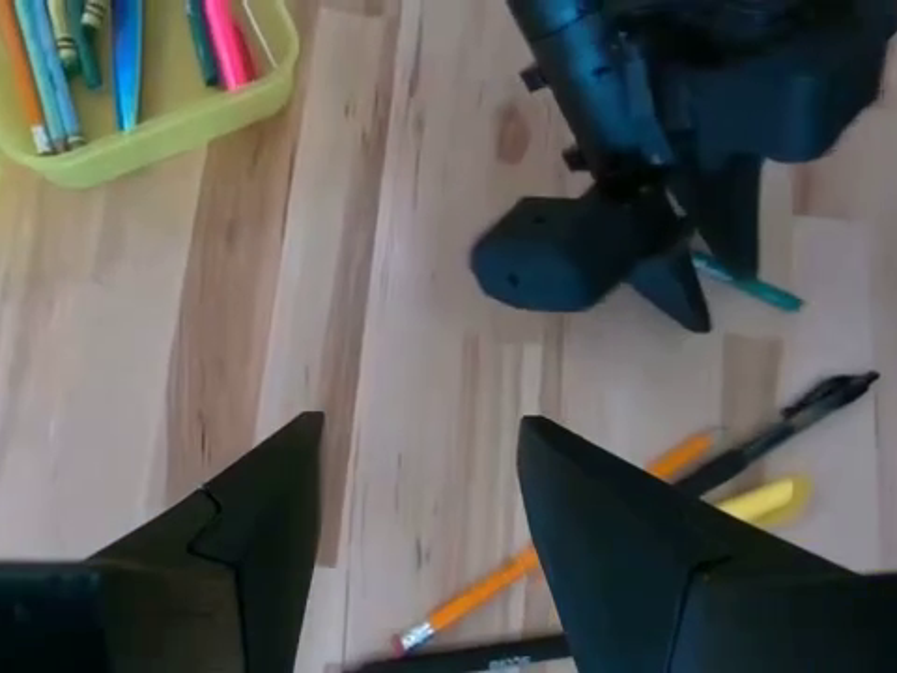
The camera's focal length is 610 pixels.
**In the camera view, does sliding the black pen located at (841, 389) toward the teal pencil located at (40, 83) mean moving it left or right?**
left

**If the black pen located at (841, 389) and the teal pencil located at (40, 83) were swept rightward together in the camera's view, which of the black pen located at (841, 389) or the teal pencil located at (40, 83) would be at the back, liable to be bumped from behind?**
the teal pencil

